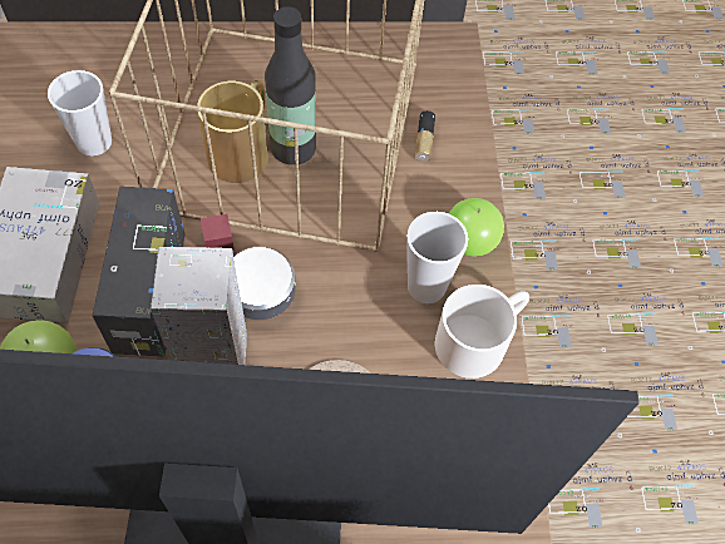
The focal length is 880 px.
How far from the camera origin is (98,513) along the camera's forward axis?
36.08 inches

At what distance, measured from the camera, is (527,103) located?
2309mm

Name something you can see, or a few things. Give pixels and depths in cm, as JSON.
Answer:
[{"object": "box", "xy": [134, 268], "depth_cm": 94.6}, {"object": "mug", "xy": [477, 327], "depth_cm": 103.5}, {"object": "can", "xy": [264, 281], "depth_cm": 101.8}, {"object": "cup", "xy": [88, 120], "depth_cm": 106.8}]

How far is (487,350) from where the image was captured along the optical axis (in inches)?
37.10

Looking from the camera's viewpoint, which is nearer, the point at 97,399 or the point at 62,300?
the point at 97,399

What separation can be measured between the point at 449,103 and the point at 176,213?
416mm

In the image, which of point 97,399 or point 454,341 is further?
point 454,341

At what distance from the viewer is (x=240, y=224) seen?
108.8 cm

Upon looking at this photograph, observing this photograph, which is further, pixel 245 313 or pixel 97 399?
pixel 245 313

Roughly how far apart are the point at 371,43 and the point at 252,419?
80.7cm

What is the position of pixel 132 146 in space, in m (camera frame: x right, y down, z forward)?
(-0.300, -0.164, 1.147)

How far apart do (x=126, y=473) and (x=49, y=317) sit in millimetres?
373

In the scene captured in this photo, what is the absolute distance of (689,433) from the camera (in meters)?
1.882

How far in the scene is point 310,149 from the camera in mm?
1132

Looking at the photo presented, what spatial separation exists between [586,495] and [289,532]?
1.068 m

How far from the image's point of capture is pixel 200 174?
3.705ft

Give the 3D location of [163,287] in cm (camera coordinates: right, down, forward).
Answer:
(-18.7, 1.5, 82.5)

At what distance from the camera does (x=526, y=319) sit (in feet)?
6.562
